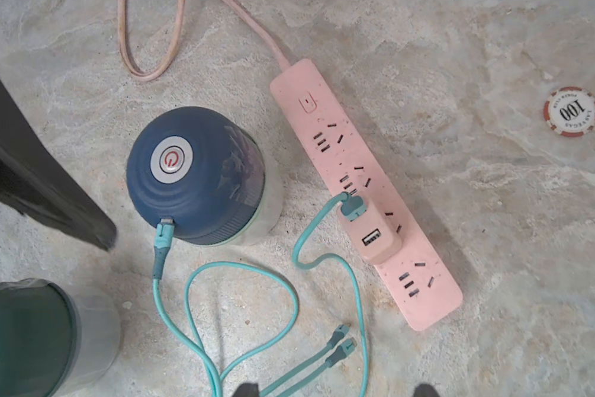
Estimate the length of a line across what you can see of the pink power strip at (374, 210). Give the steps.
True size ≈ 23.0 cm
Opposite edges: (287, 70), (441, 318)
Apparent size = √((441 - 287)² + (318 - 70)²) = 292 px
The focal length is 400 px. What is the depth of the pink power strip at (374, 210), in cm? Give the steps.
Distance = focal length · true size / apparent size = 400 · 23.0 / 292 = 31.5 cm
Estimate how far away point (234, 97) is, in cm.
39.8
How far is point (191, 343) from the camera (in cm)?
33.9
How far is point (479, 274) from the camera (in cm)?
31.3
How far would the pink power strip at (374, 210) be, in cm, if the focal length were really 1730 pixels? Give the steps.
Distance = focal length · true size / apparent size = 1730 · 23.0 / 292 = 136.3 cm
